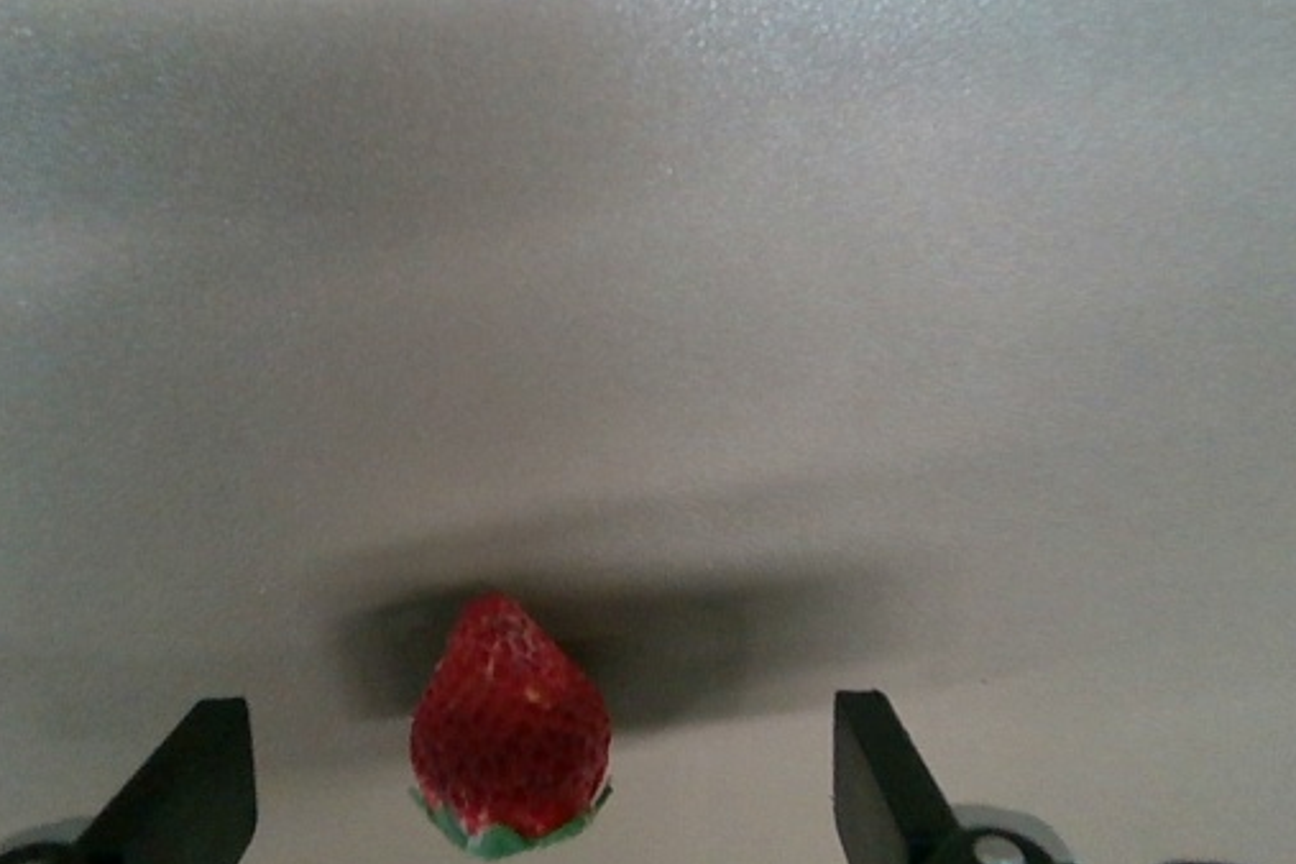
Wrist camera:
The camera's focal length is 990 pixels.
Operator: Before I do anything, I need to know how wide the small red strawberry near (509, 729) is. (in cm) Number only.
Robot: 3.2
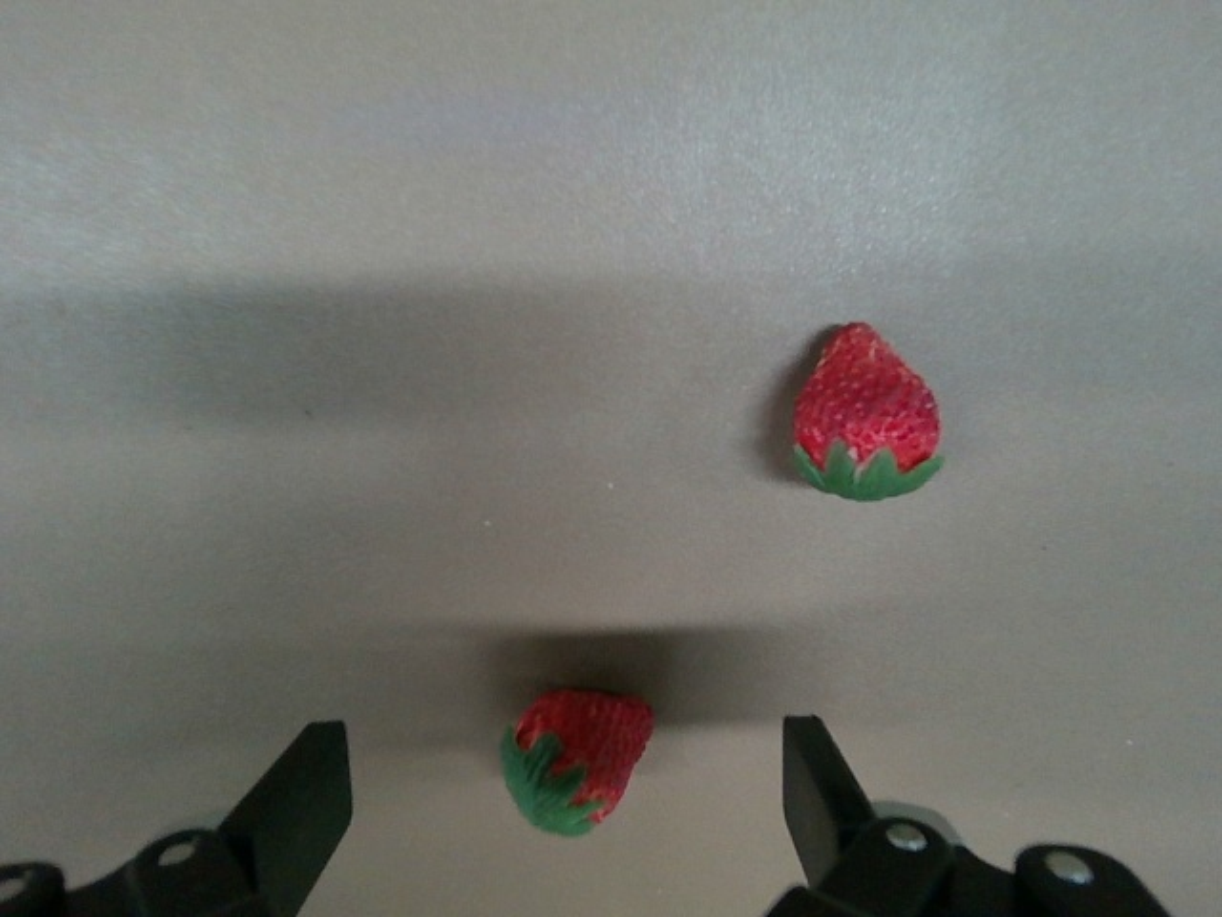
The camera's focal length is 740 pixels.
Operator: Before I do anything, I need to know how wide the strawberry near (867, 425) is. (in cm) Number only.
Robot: 2.8
